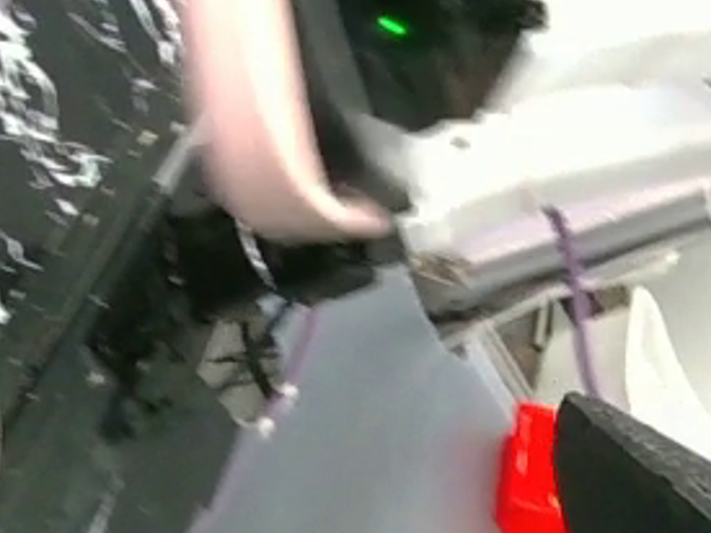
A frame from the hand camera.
What's the depth of the surface at (399, 55) in this frame, in inches?
13.0
What's the depth of the surface at (332, 184) in this frame, in inches?
4.9
What's the depth of the surface at (371, 156) in this frame, in inches?
4.9
What's the depth of the surface at (16, 291) in this frame, in inches?
18.3
What's the depth of the surface at (259, 89) in this frame, in inches?
4.6
What's the depth of the surface at (187, 205) in this frame, in inches?
23.6
Give me the range from the camera to the surface at (301, 350). [inches]
26.1
